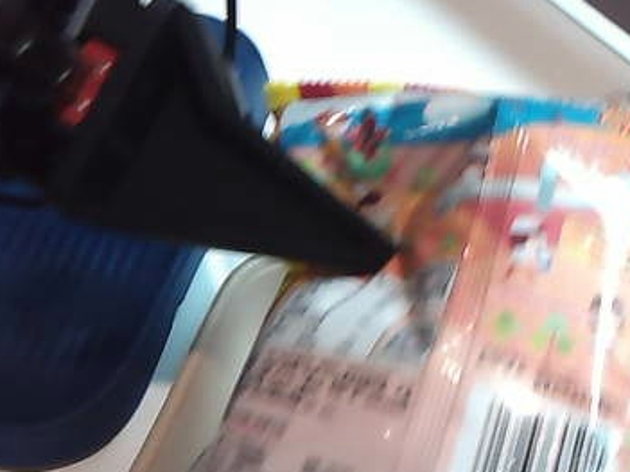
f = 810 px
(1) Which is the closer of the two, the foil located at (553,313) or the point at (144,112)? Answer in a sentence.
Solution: Of the foil located at (553,313) and the point at (144,112), the lower depth value goes to the foil located at (553,313).
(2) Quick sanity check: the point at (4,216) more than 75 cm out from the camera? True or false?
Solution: false
